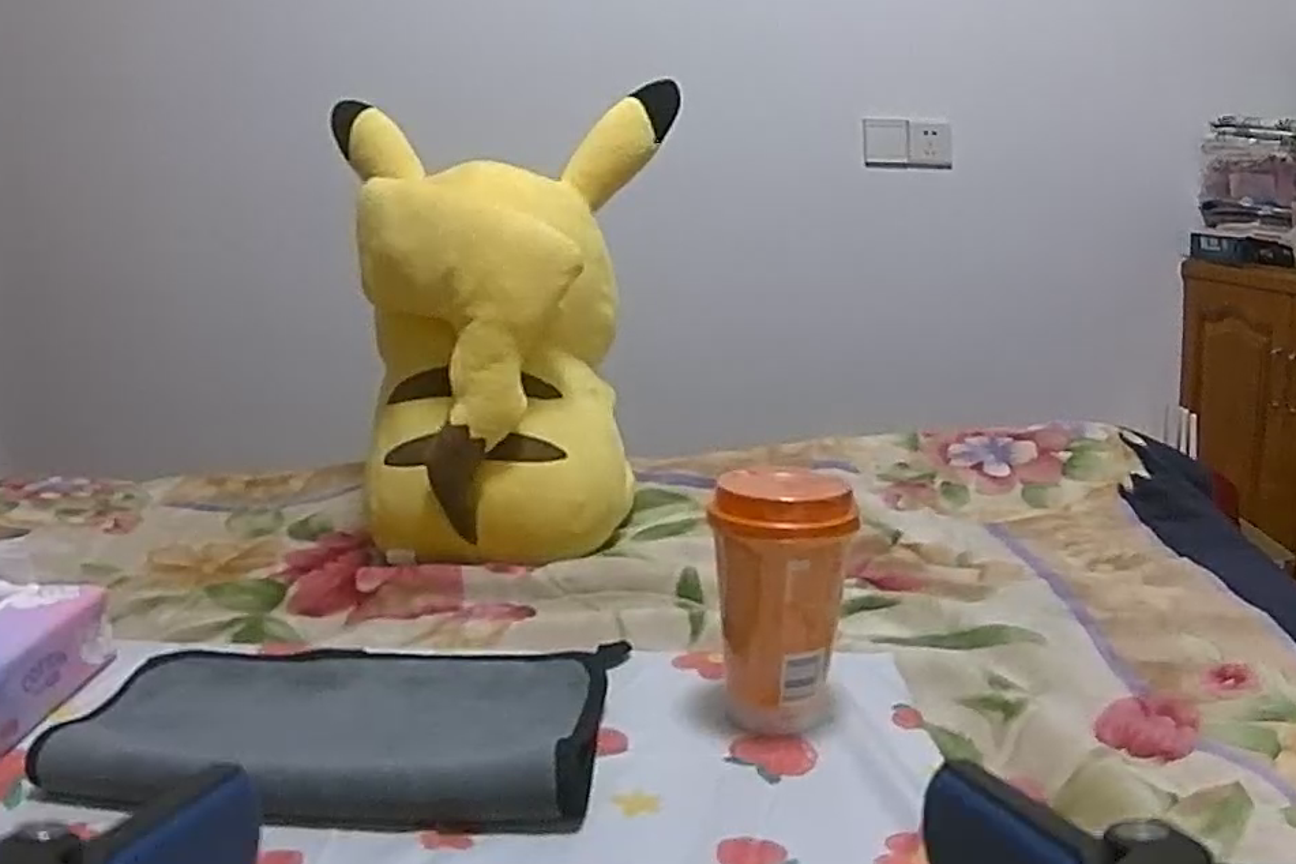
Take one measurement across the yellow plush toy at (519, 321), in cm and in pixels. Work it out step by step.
True size ~ 35.1 cm
Endpoints: (510, 167), (535, 561)
Apparent size = sqrt((535 - 510)**2 + (561 - 167)**2) = 395 px
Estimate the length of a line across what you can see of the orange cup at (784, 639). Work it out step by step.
True size ~ 14.4 cm
Endpoints: (784, 469), (784, 733)
Apparent size = 733 - 469 = 264 px
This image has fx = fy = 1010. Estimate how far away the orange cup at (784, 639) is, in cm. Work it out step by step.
Distance from the camera = focal length * true size / apparent size = 1010 * 14.4 / 264 = 55.1 cm
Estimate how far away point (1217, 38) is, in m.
1.58
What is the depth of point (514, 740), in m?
0.51
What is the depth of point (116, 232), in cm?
179.9
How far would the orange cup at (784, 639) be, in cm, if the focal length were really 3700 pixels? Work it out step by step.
Distance from the camera = focal length * true size / apparent size = 3700 * 14.4 / 264 = 201.8 cm
